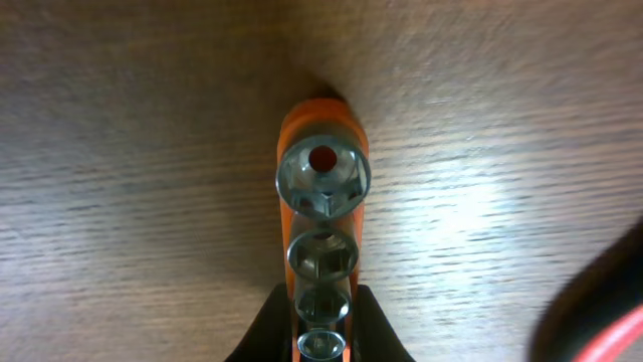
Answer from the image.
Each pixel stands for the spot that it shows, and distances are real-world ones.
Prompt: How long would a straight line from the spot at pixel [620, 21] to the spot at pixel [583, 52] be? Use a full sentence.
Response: Measured point to point, the spot at pixel [620, 21] and the spot at pixel [583, 52] are 0.8 cm apart.

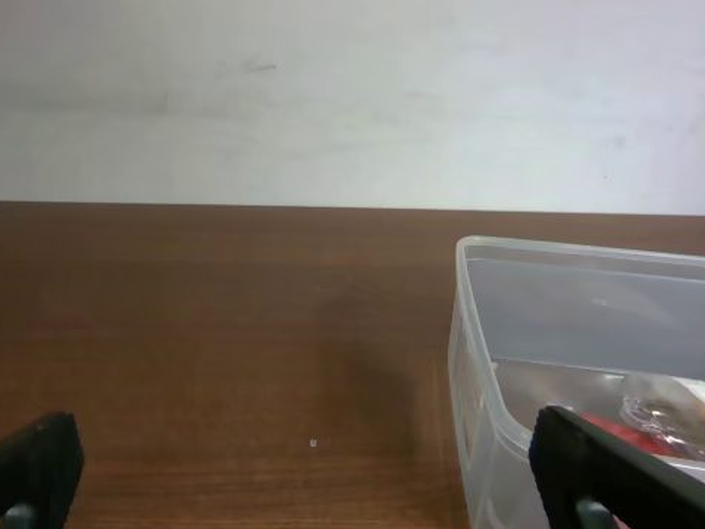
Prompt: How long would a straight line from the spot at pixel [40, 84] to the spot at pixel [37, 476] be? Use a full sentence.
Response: Measured point to point, the spot at pixel [40, 84] and the spot at pixel [37, 476] are 58.7 cm apart.

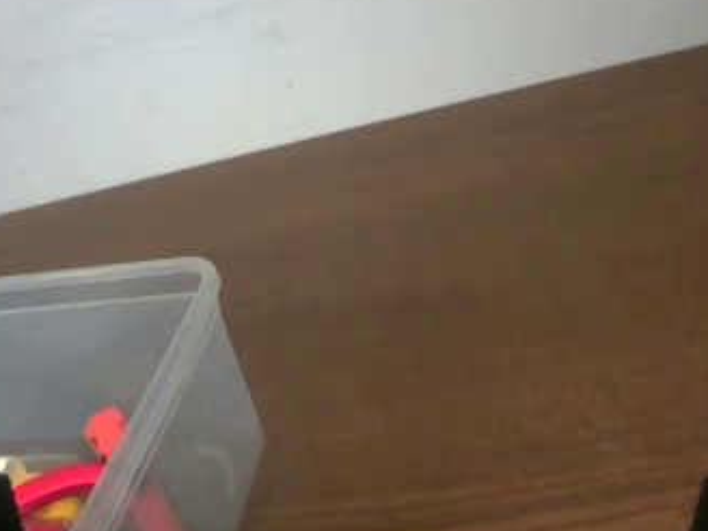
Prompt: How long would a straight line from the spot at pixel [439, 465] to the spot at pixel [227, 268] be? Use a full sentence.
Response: Measured point to point, the spot at pixel [439, 465] and the spot at pixel [227, 268] are 22.9 cm apart.

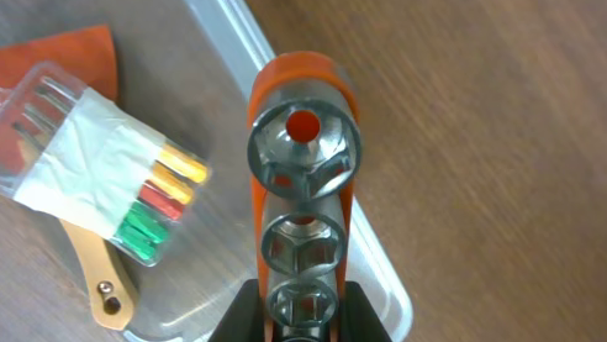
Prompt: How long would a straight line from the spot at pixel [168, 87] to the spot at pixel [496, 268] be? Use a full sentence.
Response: Measured point to point, the spot at pixel [168, 87] and the spot at pixel [496, 268] are 28.8 cm apart.

